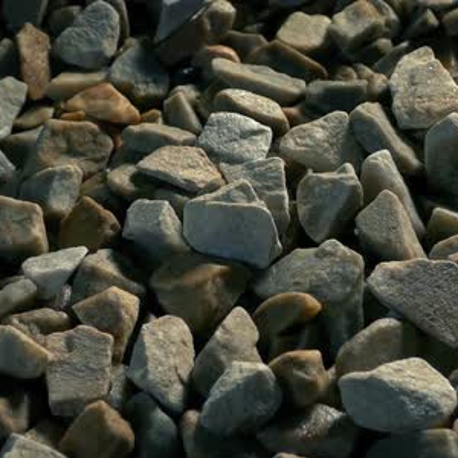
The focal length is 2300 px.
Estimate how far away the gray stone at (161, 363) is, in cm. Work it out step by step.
Endpoints: (170, 315), (170, 411)
Physical span ≈ 2.8 cm
Span in pixels = 411 − 315 = 96 px
Distance from the camera = focal length × physical span ÷ span in pixels = 2300 × 2.8 ÷ 96 = 67.1 cm
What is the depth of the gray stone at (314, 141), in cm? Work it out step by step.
Endpoints: (278, 148), (360, 148)
Physical span ≈ 2.6 cm
Span in pixels = 360 − 278 = 82 px
Distance from the camera = focal length × physical span ÷ span in pixels = 2300 × 2.6 ÷ 82 = 72.9 cm
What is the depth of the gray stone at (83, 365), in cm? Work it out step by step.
Endpoints: (76, 326), (76, 415)
Physical span ≈ 2.6 cm
Span in pixels = 415 − 326 = 89 px
Distance from the camera = focal length × physical span ÷ span in pixels = 2300 × 2.6 ÷ 89 = 67.2 cm
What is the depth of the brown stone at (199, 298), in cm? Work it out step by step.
Endpoints: (164, 261), (230, 310)
Physical span ≈ 2.5 cm
Span in pixels = √((230 − 164)² + (310 − 261)²) = 82 px
Distance from the camera = focal length × physical span ÷ span in pixels = 2300 × 2.5 ÷ 82 = 70.1 cm
